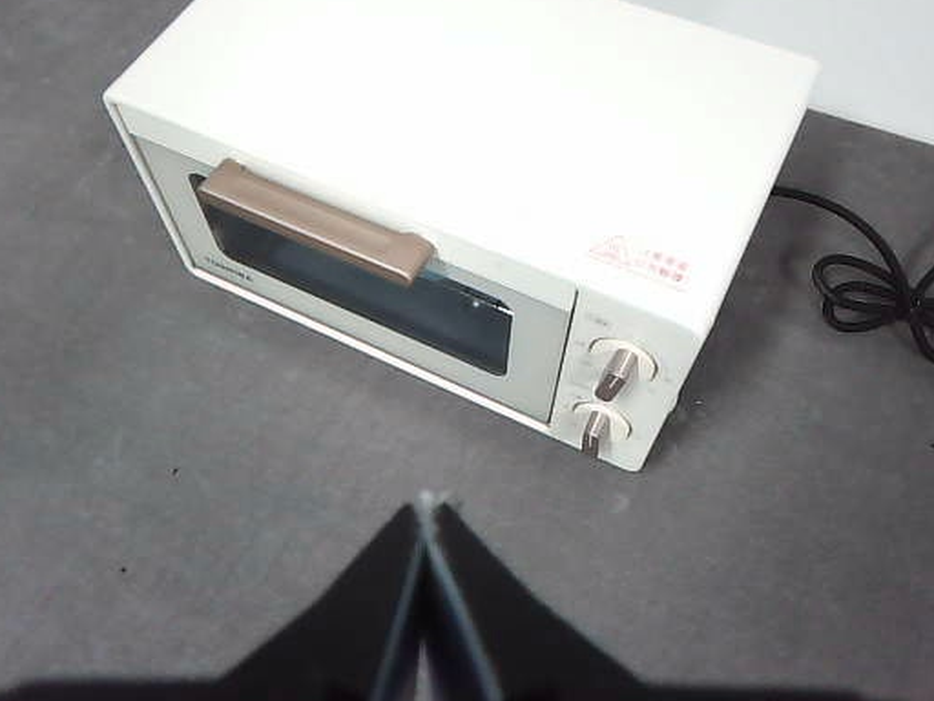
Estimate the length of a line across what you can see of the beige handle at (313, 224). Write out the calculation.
Physical span ≈ 2.5 cm
Edge pixels: (306, 244), (322, 203)
Apparent span = √((322 − 306)² + (244 − 203)²) = 44 px
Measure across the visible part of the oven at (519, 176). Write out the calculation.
Physical span ≈ 35.5 cm
Edge pixels: (174, 20), (734, 273)
Apparent span = √((734 − 174)² + (273 − 20)²) = 614 px
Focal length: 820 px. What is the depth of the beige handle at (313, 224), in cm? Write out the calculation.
Depth = focal length × physical span ÷ apparent span = 820 × 2.5 ÷ 44 = 46.6 cm
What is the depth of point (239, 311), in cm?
63.9
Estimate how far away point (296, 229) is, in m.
0.44
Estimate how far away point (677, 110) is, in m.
0.45
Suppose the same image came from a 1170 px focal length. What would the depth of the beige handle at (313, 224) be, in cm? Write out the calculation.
Depth = focal length × physical span ÷ apparent span = 1170 × 2.5 ÷ 44 = 66.5 cm
